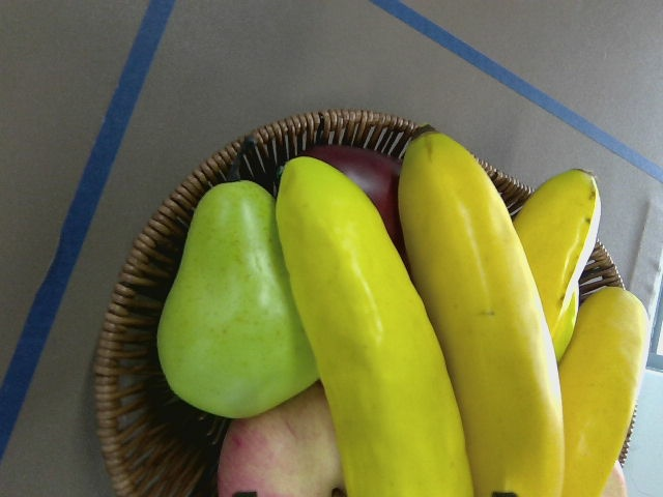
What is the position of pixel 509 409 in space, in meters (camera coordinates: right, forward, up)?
(0.057, 0.154, -0.052)

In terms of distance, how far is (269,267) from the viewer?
6.80 inches

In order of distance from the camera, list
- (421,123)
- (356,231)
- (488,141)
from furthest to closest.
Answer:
(488,141) > (421,123) > (356,231)

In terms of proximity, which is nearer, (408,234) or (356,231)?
(356,231)

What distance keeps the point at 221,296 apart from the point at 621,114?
1.118 feet

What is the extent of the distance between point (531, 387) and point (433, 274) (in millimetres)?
49

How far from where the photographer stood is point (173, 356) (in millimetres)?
172

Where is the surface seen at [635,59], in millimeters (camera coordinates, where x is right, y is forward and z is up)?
(234, 366, 144)

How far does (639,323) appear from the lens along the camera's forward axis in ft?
0.776

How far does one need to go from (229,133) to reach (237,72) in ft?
0.101

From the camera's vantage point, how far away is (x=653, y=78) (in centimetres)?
37.5

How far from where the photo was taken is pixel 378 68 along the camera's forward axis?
0.894 ft

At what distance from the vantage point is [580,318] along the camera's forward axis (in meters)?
0.243

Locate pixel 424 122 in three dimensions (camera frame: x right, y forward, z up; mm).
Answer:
(55, 285, 74)

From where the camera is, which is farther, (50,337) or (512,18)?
(512,18)

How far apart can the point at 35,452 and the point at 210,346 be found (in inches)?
4.20

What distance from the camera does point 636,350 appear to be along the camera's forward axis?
225mm

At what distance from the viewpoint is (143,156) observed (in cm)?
22.1

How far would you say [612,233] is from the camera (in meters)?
0.356

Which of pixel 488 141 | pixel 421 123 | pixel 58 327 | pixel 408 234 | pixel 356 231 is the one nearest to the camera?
pixel 356 231

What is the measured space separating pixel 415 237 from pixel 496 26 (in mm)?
203

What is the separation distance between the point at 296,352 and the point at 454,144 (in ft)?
0.332
